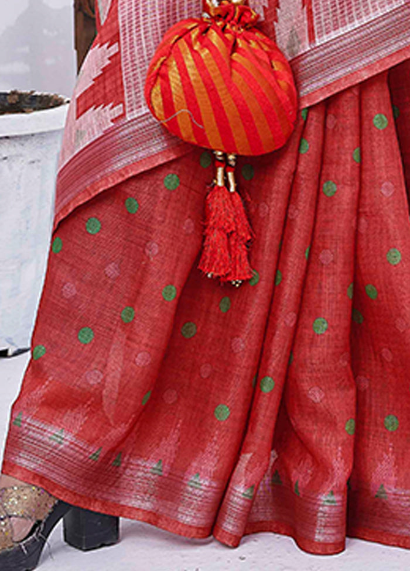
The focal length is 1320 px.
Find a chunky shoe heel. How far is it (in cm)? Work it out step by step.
Location: (89, 529)
Opposite edges: (64, 526), (118, 532)
Size in the image = sqrt((118 - 64)**2 + (532 - 526)**2) = 54 px
Actual size ~ 6.0 cm
Depth = focal length * actual size / size in the image = 1320 * 6.0 / 54 = 146.7 cm
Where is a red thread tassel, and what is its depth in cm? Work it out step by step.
Location: (218, 233)
Opposite edges: (214, 276), (220, 186)
Size in the image = sqrt((220 - 214)**2 + (276 - 186)**2) = 90 px
Actual size ~ 9.6 cm
Depth = focal length * actual size / size in the image = 1320 * 9.6 / 90 = 140.8 cm
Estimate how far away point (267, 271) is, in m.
1.426
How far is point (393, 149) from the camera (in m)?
1.425
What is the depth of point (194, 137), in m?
1.344
